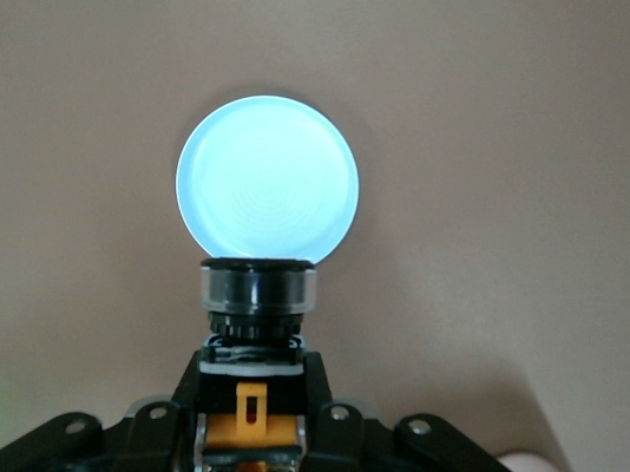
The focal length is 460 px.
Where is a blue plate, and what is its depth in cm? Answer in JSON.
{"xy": [267, 174], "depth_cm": 47.8}
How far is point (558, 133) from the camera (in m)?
0.45
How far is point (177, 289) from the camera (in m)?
0.52
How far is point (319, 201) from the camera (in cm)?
48.1
